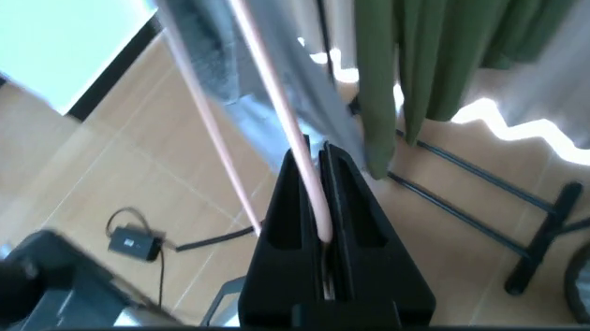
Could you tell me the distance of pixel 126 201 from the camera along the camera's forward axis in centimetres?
133.7

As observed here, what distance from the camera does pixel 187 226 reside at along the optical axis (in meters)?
1.220

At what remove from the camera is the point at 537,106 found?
0.904 m

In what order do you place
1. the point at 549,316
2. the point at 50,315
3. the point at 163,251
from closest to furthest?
1. the point at 50,315
2. the point at 549,316
3. the point at 163,251

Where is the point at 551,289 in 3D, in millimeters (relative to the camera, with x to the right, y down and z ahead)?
(706, 342, 831)

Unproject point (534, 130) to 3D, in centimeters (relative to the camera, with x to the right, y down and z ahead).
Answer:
(76.3, -11.2, 96.3)

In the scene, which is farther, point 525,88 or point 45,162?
point 45,162

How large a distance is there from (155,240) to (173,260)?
0.105m

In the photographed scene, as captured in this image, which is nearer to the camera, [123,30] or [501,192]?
[501,192]

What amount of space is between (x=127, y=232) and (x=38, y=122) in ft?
3.235

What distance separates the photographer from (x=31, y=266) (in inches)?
15.90

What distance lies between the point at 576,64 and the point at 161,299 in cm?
147.7

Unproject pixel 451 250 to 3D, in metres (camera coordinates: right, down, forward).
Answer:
(0.484, 0.262, 0.935)

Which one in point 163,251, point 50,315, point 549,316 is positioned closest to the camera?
point 50,315

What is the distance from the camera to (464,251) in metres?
0.925

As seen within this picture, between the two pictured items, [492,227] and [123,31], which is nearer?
[492,227]

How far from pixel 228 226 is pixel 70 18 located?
127.7 cm

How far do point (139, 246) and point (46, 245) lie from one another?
833mm

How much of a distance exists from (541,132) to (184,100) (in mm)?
1385

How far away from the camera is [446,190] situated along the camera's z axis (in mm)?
999

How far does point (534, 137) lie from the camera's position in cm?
96.7

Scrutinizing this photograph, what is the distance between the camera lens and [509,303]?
849 mm

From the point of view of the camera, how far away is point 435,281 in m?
0.922
